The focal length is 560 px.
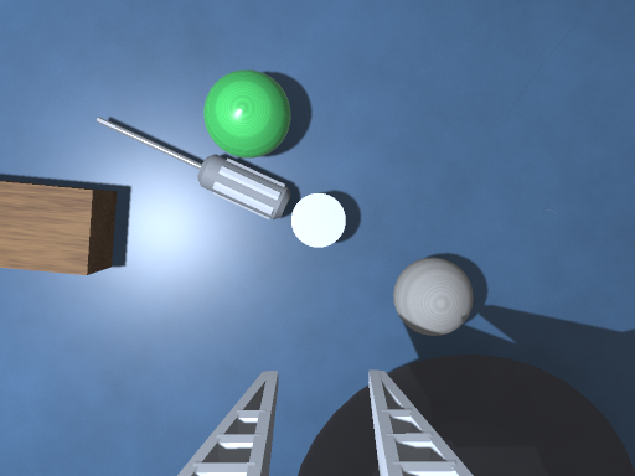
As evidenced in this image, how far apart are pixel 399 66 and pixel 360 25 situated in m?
0.030

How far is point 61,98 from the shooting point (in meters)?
0.299

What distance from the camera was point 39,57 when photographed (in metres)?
0.298

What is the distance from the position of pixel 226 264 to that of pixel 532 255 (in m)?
0.167

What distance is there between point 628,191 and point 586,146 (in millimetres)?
34

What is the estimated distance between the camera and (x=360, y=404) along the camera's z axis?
29.5 cm

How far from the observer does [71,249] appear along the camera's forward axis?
0.889ft

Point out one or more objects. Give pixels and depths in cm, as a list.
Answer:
- block [56,228]: 27.0 cm
- screwdriver [228,179]: 28.4 cm
- cylinder [318,220]: 28.3 cm
- ball [433,296]: 26.8 cm

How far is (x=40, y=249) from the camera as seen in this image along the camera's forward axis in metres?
0.271

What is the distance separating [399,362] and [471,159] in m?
0.117

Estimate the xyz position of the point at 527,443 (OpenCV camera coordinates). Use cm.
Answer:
(11.5, 11.3, 30.9)

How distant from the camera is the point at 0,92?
29.9 centimetres

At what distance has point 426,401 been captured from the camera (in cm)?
30.1

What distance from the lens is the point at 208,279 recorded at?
306mm

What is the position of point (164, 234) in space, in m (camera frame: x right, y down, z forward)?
(-0.083, -0.002, 0.305)
